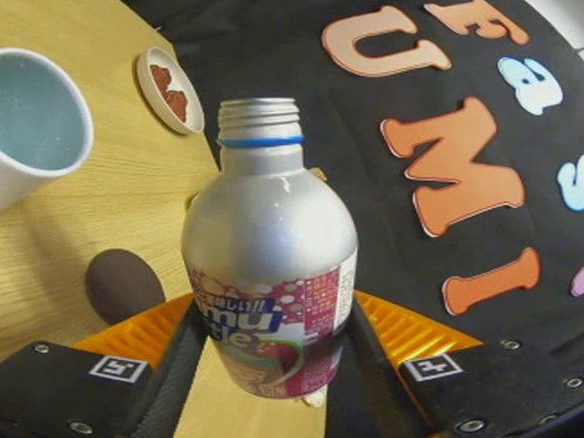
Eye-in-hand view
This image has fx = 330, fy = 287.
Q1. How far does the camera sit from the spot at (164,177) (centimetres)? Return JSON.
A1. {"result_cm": 41.4}

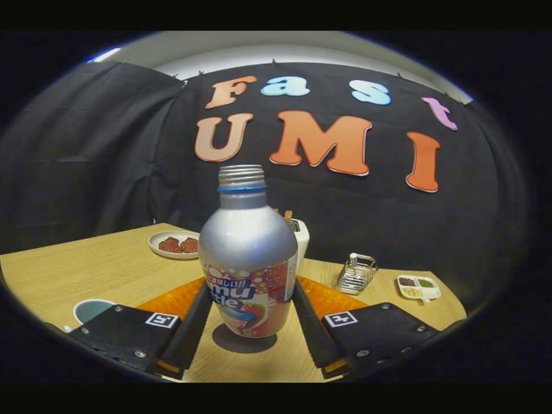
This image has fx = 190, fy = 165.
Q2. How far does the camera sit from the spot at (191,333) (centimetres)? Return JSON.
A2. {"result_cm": 7.0}

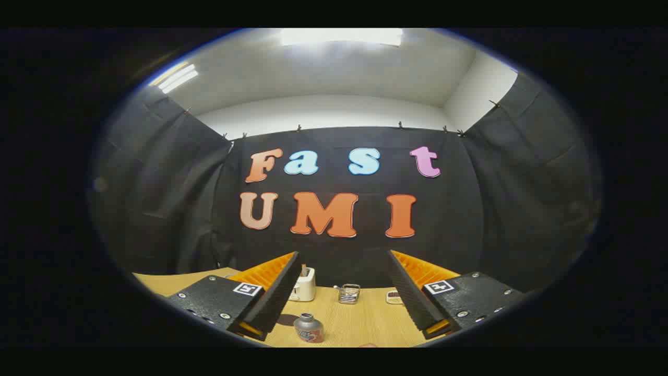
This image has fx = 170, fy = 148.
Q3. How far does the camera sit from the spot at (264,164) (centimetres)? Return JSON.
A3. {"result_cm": 112.3}

